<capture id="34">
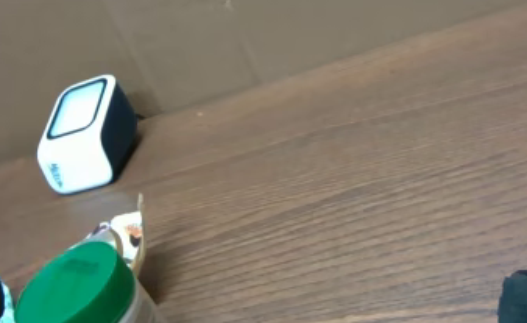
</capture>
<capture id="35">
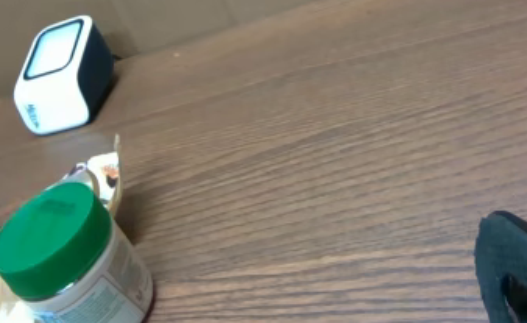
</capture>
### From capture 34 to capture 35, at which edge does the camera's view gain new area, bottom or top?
bottom

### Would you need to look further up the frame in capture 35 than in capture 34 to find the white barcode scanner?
yes

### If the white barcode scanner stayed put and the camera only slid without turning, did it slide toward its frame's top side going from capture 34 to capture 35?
no

